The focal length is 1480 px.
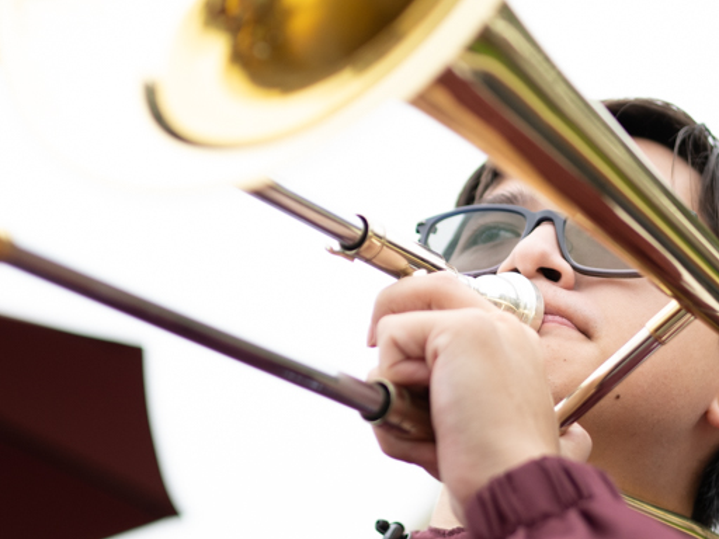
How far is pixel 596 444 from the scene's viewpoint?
2115mm

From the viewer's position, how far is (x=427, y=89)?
4.41 ft

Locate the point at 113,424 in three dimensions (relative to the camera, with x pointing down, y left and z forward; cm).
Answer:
(42, 66, 399)

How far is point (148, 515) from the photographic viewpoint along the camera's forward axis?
4.16 metres

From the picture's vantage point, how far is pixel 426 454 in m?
1.55

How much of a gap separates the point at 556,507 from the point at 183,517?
302cm

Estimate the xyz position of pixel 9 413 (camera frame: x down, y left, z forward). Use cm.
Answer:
(38, 92, 390)

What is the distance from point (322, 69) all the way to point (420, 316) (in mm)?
306

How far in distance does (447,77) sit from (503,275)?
24.0 inches

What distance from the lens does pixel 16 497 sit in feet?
13.4

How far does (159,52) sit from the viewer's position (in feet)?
4.64

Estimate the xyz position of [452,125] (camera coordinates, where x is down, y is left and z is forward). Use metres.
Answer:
(-0.14, -0.09, 1.42)

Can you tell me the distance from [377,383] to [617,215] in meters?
0.30

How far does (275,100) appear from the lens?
136 centimetres

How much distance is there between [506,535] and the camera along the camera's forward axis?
4.38 ft

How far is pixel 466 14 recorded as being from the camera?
1.27 meters
